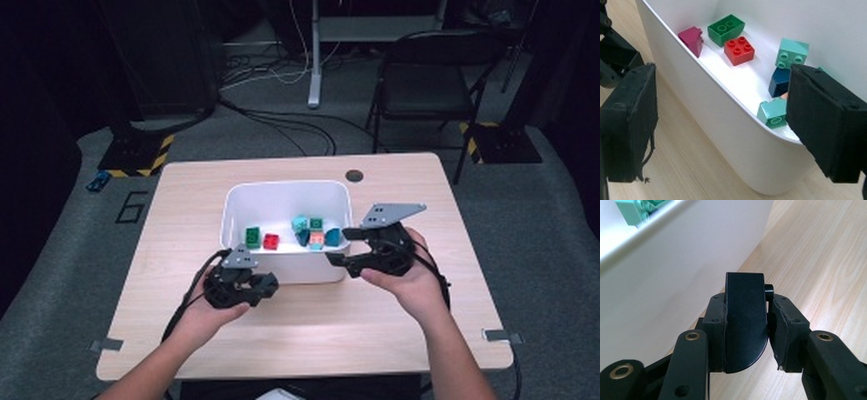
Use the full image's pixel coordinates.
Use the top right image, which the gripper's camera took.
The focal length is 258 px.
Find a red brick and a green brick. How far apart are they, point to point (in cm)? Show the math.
Red brick: at (739, 50), depth ~ 35.2 cm
Green brick: at (725, 30), depth ~ 37.8 cm
Gap in the image plane ~ 3.5 cm
Depth gap = 37.8 - 35.2 = 2.6 cm
Distance = sqrt(gap in the image plane**2 + depth gap**2) = sqrt(3.5**2 + 2.6**2) = 4.4 cm
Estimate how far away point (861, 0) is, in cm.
24.8
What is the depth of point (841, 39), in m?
0.286
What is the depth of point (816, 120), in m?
0.080
